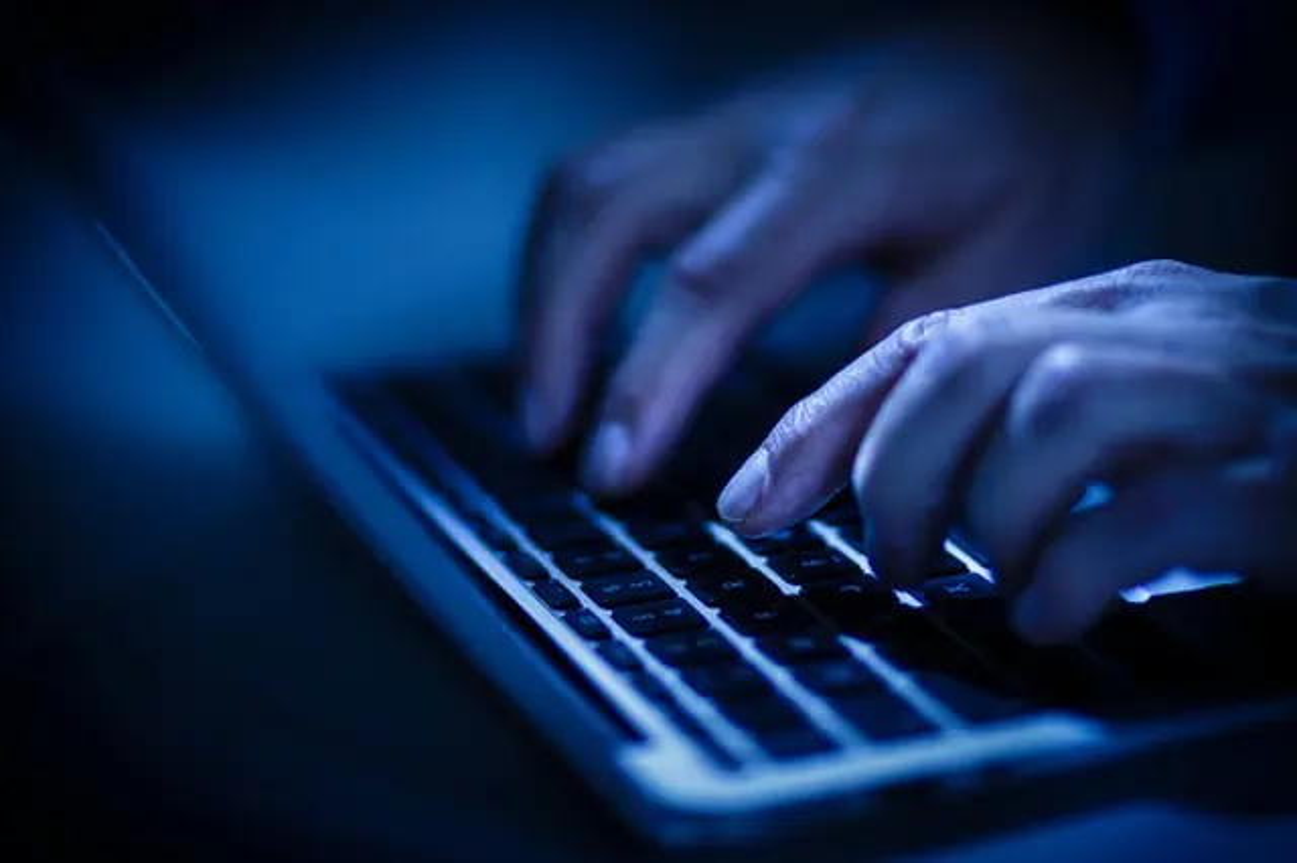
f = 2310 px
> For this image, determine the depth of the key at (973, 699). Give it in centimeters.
That's 38.6 cm.
